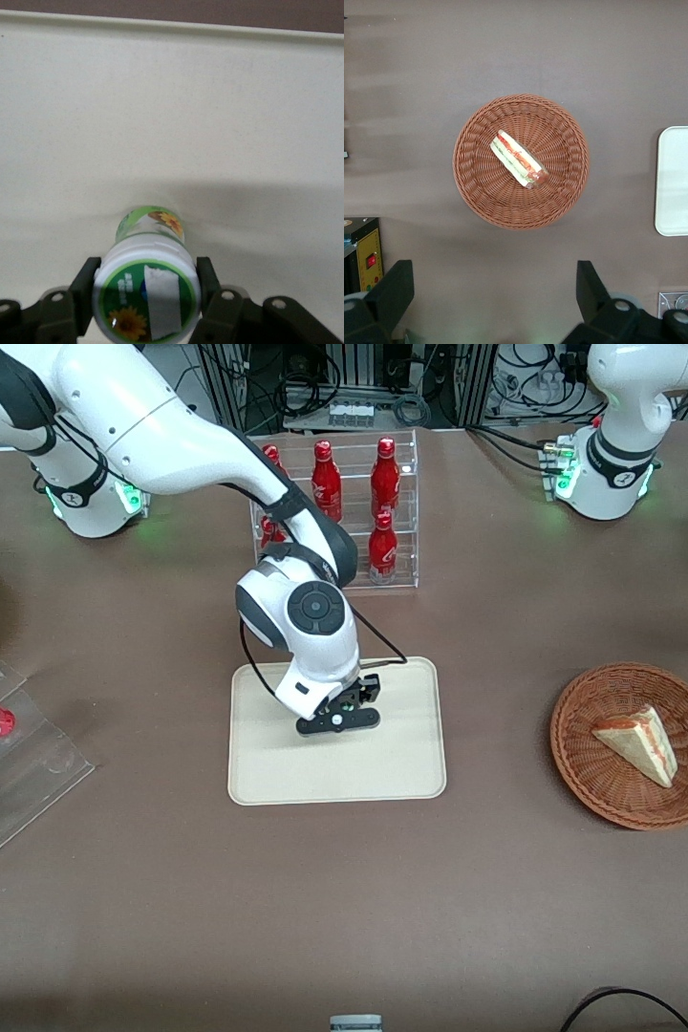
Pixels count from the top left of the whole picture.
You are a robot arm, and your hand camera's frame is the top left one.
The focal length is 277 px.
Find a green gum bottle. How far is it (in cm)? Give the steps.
Location: (148, 287)
Endpoints: (96, 274), (196, 274)
Apparent size = 196 - 96 = 100 px
True size ≈ 4.7 cm
Depth = focal length · true size / apparent size = 277 · 4.7 / 100 = 13.0 cm
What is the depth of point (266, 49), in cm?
19.2
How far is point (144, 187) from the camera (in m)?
0.209
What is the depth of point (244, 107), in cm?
19.8
